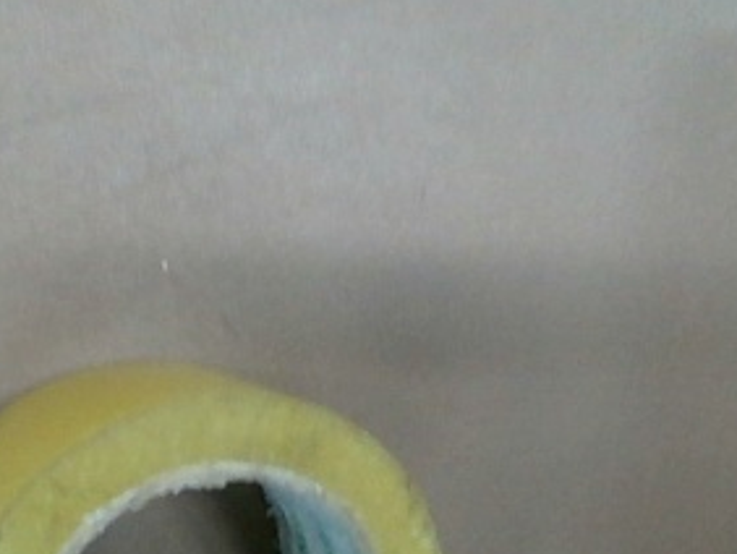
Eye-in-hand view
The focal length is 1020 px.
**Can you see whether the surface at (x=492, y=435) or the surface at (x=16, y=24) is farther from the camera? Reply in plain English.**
The surface at (x=492, y=435) is further.

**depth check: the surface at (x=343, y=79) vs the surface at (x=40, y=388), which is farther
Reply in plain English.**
I'd go with the surface at (x=343, y=79).

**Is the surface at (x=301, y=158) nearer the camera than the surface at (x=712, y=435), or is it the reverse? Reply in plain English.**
the surface at (x=301, y=158)

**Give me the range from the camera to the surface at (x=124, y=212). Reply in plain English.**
About 9 inches.

